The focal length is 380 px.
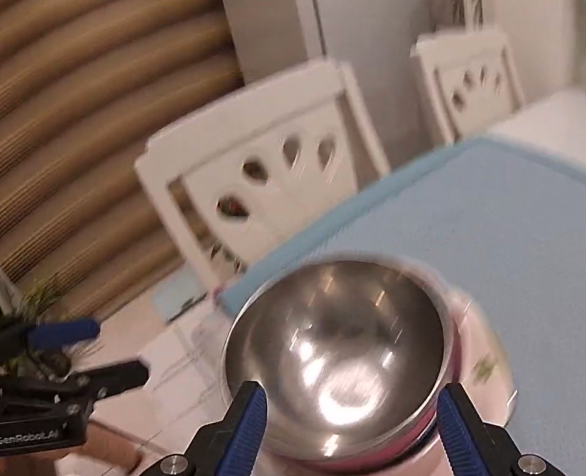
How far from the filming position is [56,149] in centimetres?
124.1

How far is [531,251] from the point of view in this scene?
0.336 metres

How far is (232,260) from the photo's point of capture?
0.520 meters

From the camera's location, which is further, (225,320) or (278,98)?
(278,98)

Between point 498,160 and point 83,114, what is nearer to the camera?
point 498,160

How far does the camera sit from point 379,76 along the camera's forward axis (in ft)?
3.791

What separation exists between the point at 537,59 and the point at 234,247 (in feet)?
2.960

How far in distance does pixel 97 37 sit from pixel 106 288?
1.065 m

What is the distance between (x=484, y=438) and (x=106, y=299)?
1.760 meters

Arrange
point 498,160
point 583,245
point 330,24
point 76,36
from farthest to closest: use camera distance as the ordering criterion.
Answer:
point 76,36 → point 330,24 → point 498,160 → point 583,245

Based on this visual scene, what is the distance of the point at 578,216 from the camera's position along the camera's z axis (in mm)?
355

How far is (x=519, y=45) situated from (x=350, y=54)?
0.500 m

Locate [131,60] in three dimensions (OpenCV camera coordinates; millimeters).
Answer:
(-653, -718, 1289)

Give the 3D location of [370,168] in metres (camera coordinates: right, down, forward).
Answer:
(0.127, -0.119, 0.619)

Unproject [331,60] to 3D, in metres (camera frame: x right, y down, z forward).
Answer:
(0.050, -0.275, 0.536)

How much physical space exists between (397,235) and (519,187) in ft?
0.611

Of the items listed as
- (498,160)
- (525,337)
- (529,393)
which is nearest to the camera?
(529,393)

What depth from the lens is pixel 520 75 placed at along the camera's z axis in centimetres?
83.7

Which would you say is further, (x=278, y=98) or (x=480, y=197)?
(x=278, y=98)

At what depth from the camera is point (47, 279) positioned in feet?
4.531

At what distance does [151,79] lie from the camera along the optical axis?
4.482ft

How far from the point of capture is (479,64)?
69.2 centimetres

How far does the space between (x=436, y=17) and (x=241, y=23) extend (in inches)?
27.08
